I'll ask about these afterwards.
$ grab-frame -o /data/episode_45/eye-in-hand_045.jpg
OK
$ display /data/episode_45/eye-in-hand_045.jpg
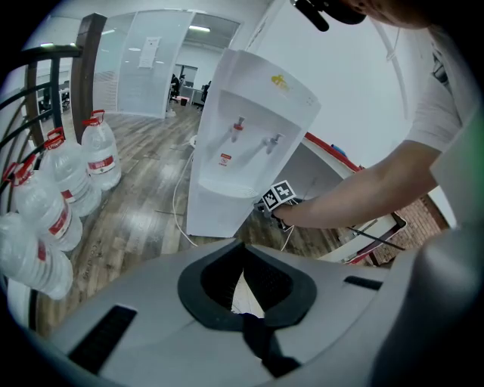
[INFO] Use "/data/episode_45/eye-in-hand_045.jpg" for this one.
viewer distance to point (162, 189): 80.9 cm.
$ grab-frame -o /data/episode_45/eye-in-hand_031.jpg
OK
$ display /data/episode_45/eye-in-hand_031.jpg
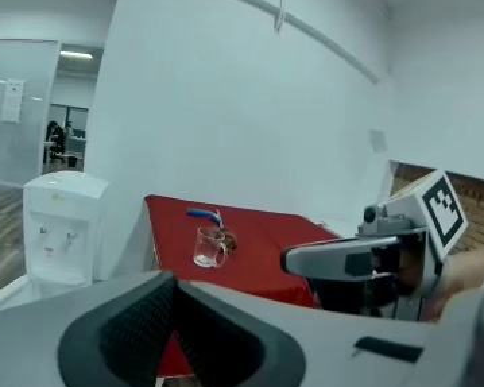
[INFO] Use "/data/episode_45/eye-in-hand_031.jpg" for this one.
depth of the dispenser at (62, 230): 56.1 cm.
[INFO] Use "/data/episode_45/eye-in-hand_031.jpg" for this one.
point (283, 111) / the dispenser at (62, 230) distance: 145.8 cm.
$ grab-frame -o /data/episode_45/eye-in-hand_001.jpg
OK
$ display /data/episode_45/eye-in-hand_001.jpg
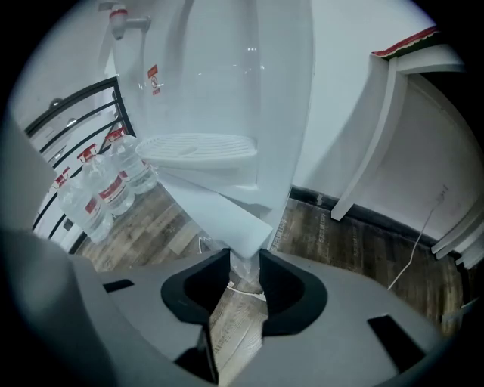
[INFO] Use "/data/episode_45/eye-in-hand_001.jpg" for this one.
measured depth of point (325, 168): 44.5 cm.
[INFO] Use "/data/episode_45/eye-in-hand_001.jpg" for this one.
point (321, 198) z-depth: 54.2 cm.
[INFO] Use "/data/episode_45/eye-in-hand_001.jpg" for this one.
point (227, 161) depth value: 8.4 cm.
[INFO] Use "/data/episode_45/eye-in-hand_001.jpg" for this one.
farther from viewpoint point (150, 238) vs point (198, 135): Point (150, 238).
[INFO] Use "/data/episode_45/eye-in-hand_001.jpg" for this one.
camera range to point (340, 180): 43.6 cm.
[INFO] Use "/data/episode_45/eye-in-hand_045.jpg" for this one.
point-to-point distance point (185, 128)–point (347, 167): 244.4 cm.
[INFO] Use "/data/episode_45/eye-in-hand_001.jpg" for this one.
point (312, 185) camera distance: 52.6 cm.
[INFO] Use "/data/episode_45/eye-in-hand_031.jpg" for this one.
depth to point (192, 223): 88.7 cm.
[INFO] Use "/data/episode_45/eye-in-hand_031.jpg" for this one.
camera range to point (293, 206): 163.0 cm.
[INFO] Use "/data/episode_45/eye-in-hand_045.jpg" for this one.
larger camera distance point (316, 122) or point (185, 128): Point (185, 128).
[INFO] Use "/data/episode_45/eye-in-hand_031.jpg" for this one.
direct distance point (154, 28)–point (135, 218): 114.6 cm.
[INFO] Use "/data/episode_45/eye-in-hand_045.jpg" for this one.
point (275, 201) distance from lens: 34.2 cm.
